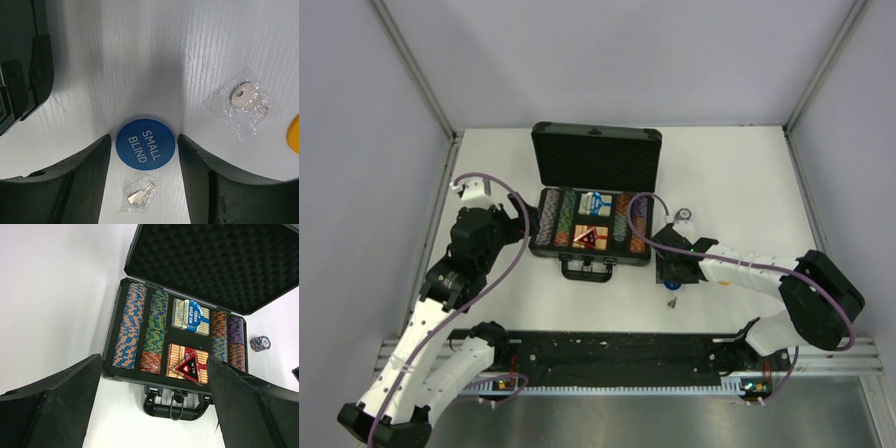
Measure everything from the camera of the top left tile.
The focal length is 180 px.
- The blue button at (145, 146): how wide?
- Roughly 4.7 centimetres
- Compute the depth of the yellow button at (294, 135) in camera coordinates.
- Roughly 14.6 centimetres
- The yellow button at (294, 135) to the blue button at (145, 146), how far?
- Roughly 12.0 centimetres
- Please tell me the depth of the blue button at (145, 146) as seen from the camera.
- Roughly 14.6 centimetres
